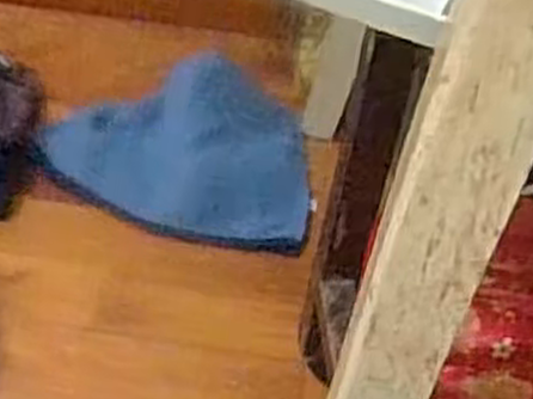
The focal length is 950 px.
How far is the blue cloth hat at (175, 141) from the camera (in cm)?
112.1
